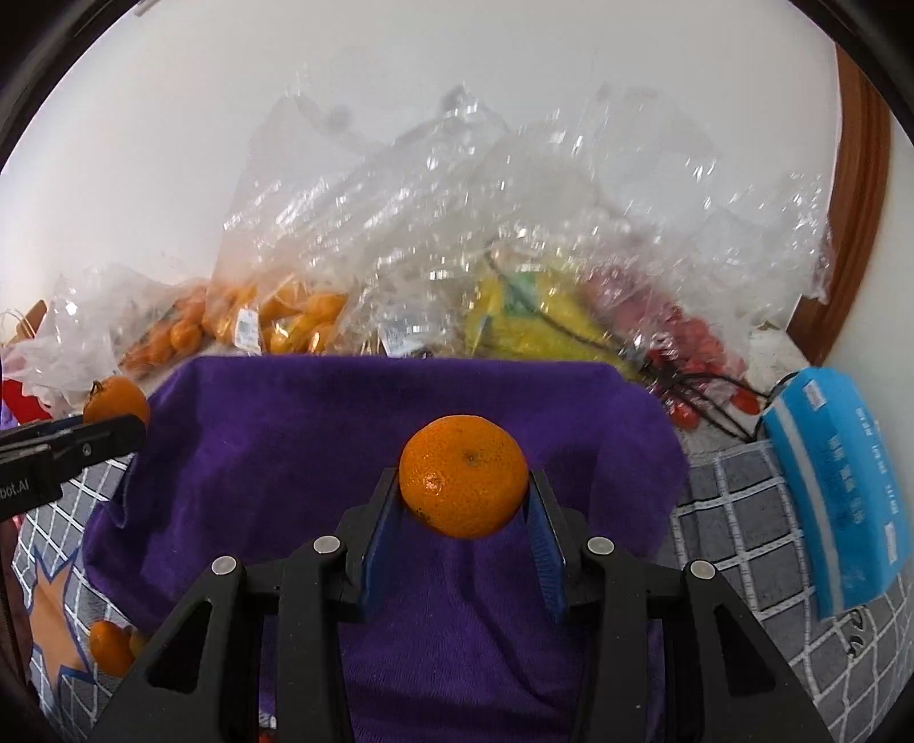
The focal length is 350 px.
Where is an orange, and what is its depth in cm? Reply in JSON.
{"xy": [464, 475], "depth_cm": 10.2}
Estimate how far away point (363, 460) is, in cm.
20.5
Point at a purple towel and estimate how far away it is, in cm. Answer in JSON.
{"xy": [252, 463], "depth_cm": 20.4}
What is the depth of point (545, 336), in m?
0.227
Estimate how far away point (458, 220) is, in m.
0.224
